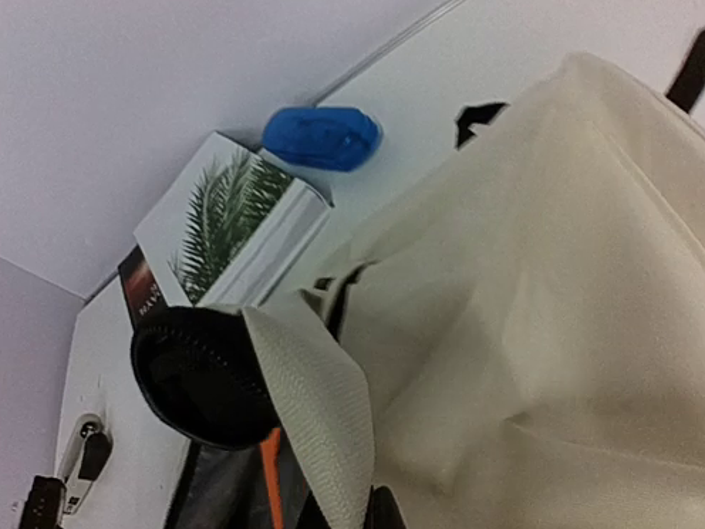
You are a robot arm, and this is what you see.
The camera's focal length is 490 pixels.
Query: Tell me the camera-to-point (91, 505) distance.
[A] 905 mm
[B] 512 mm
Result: B
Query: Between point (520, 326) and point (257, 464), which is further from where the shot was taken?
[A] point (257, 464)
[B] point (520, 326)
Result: A
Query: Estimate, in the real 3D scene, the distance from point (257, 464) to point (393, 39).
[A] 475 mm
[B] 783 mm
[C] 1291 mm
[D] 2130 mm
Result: A
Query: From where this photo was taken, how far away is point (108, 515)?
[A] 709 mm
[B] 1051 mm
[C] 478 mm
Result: C
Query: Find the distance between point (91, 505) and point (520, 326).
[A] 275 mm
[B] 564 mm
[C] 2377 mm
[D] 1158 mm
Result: B
